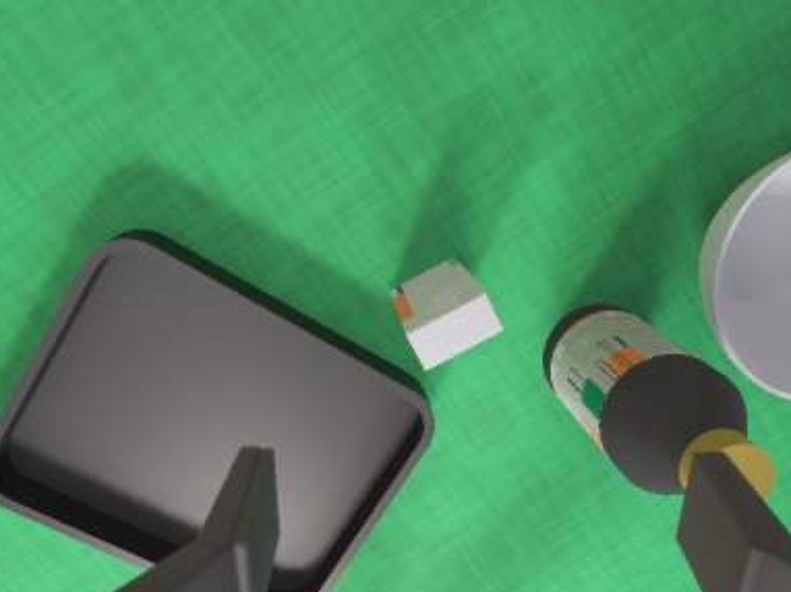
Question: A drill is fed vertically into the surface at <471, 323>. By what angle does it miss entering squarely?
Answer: 0 degrees

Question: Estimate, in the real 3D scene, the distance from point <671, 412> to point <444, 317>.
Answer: 9.7 centimeters

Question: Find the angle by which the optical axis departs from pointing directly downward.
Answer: 15 degrees

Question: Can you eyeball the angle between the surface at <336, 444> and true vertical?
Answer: 90 degrees

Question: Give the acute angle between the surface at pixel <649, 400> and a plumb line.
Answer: 31 degrees

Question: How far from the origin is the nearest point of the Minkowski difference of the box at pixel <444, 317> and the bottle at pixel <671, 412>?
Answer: 5.2 centimeters

